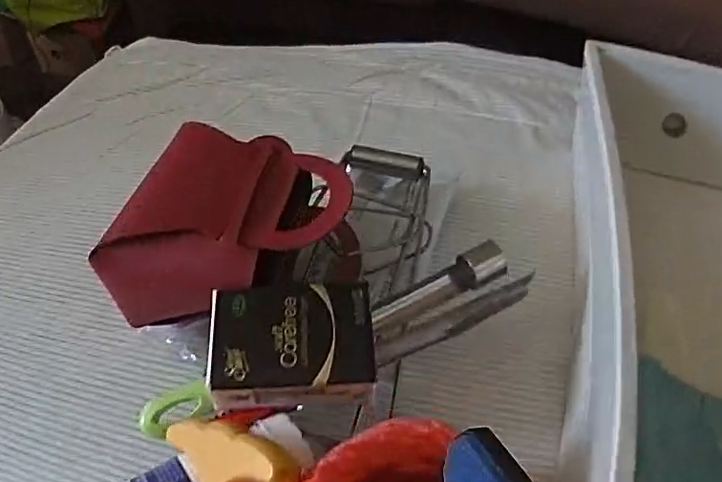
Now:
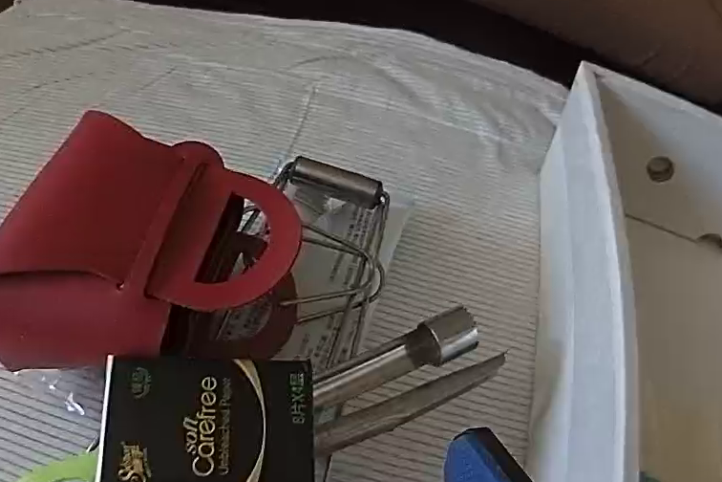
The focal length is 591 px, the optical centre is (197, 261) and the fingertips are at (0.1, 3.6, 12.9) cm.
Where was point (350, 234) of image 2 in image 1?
[403, 203]
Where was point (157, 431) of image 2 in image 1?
[252, 339]
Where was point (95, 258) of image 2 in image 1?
[198, 220]
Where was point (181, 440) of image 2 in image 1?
[271, 343]
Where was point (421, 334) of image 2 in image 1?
[460, 265]
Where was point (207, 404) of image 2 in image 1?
[290, 316]
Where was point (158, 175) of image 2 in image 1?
[241, 161]
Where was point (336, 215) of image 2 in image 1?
[392, 191]
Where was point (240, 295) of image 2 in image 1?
[310, 235]
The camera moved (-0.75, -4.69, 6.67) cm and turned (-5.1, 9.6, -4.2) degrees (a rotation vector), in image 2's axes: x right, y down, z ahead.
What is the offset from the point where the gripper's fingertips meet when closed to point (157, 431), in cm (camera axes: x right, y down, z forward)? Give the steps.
Match in image 1: (252, 339)
Lens distortion: small
Without the rotation = (252, 339) rotated by (5.1, -9.6, 4.2) degrees = (149, 286)
Shift in y = 286 - 431 = -145 px
Pixels from centre = 286 - 261 = 25 px
Depth = (focal length * move down - pixels from centre * move ahead) / shift = (591 * (-4.69) - 25 * 6.67) / (-145) = (-2771.79 - 166.75) / (-145) = -2938.54 / (-145) = 20.3 cm
Right of the camera ~ -1.4 cm
Down from the camera ~ 6.0 cm
From the fingertips = (right, down, depth) - fingertips = (-1.4, 6.0, 20.3) - (0.1, 3.6, 12.9) = (-1.5, 2.4, 7.4) cm
Between the fingers? no
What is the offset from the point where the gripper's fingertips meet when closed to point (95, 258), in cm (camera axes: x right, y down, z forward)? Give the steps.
Match in image 1: (198, 220)
Lens distortion: small
Without the rotation = (198, 220) rotated by (5.1, -9.6, 4.2) degrees = (103, 162)
Shift in y = 162 - 258 = -96 px
Pixels from centre = 162 - 261 = -99 px
Depth = (focal length * move down - pixels from centre * move ahead) / shift = (591 * (-4.69) - (-99) * 6.67) / (-96) = (-2771.79 - (-660.33)) / (-96) = -2111.46 / (-96) = 22.0 cm
Right of the camera = (x - centre x) * depth / focal length = (95 - 197) * 22.0 / 591 = -3.8 cm
Down from the camera = (y - centre y) * depth / focal length = (258 - 261) * 22.0 / 591 = -0.1 cm
From the fingertips = (right, down, depth) - fingertips = (-3.8, -0.1, 22.0) - (0.1, 3.6, 12.9) = (-3.9, -3.7, 9.1) cm
Between the fingers? no
